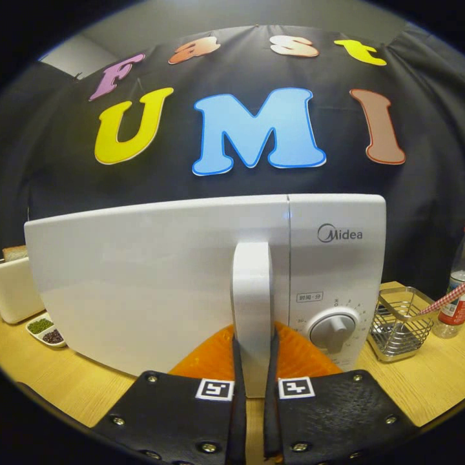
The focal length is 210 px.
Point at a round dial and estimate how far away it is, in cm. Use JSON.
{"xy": [332, 330], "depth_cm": 13.3}
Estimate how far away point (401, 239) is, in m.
0.495
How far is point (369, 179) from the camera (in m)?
0.475
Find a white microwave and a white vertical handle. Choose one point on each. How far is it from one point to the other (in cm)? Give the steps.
White microwave: pixel (146, 284), depth ≈ 14.2 cm
White vertical handle: pixel (252, 304), depth ≈ 10.7 cm
Difference in the image plane ≈ 8.1 cm
Depth difference = 14.2 - 10.7 = 3.5 cm
Total distance = sqrt(difference in the image plane^2 + depth difference^2) = sqrt(8.1^2 + 3.5^2) = 8.8 cm
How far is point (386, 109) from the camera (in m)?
0.430
